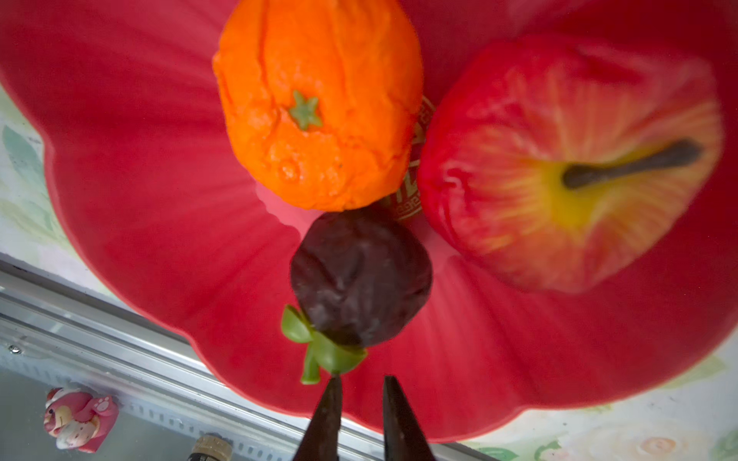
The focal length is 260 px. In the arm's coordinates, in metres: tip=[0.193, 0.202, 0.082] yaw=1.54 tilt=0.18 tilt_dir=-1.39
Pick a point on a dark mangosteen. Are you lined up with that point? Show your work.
Dark mangosteen: pixel (362, 275)
Going straight down, the gripper lands at: (361, 372)
Error right in the picture ≈ -0.001 m
Error up in the picture ≈ 0.036 m
Picture right, in the arm's axes = (cos(yaw), sin(yaw)) = (cos(1.54), sin(1.54)) = (0.031, 1.000)
Picture up, in the arm's axes = (-sin(yaw), cos(yaw)) = (-1.000, 0.031)
Move = error right · picture right + error up · picture up = -0.001 · (0.031, 1.000) + 0.036 · (-1.000, 0.031) = (-0.036, 0.000) m
New position = tip + move = (0.193, 0.202) + (-0.036, 0.000) = (0.157, 0.202) m
Distance to move = √((-0.036)² + 0.000²) = 0.036 m
Lined up (within 0.02 m)? 0.036 ≥ 0.02, so no
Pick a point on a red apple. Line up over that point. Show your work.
Red apple: pixel (571, 160)
Going straight down, the gripper lands at: (361, 372)
Error right in the picture ≈ 0.047 m
Error up in the picture ≈ 0.077 m
Picture right, in the arm's axes = (cos(yaw), sin(yaw)) = (cos(1.54), sin(1.54)) = (0.031, 1.000)
Picture up, in the arm's axes = (-sin(yaw), cos(yaw)) = (-1.000, 0.031)
Move = error right · picture right + error up · picture up = 0.047 · (0.031, 1.000) + 0.077 · (-1.000, 0.031) = (-0.076, 0.049) m
New position = tip + move = (0.193, 0.202) + (-0.076, 0.049) = (0.117, 0.251) m
Distance to move = √((-0.076)² + 0.049²) = 0.090 m
Lined up before the move (within 0.02 m)? 0.090 ≥ 0.02, so no
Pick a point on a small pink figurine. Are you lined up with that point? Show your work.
Small pink figurine: pixel (77, 419)
Going straight down, the gripper lands at: (361, 372)
Error right in the picture ≈ -0.271 m
Error up in the picture ≈ -0.157 m
Picture right, in the arm's axes = (cos(yaw), sin(yaw)) = (cos(1.54), sin(1.54)) = (0.031, 1.000)
Picture up, in the arm's axes = (-sin(yaw), cos(yaw)) = (-1.000, 0.031)
Move = error right · picture right + error up · picture up = -0.271 · (0.031, 1.000) + (-0.157) · (-1.000, 0.031) = (0.149, -0.276) m
New position = tip + move = (0.193, 0.202) + (0.149, -0.276) = (0.342, -0.074) m
Distance to move = √(0.149² + (-0.276)²) = 0.314 m
Lined up (within 0.02 m)? 0.314 ≥ 0.02, so no
